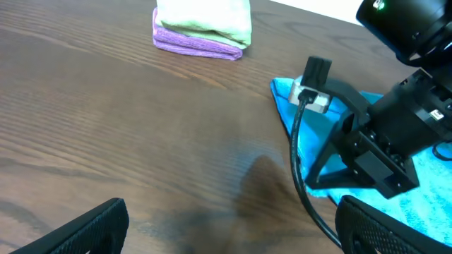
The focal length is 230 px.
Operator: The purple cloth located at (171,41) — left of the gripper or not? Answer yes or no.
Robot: yes
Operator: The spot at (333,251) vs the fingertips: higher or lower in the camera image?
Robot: The spot at (333,251) is lower in the camera image.
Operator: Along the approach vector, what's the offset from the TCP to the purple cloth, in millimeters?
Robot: About 319 mm.
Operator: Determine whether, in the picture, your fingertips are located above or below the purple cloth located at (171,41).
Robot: In the picture, the fingertips are below the purple cloth located at (171,41).
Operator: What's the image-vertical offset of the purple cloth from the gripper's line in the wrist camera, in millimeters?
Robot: Just 34 mm up.
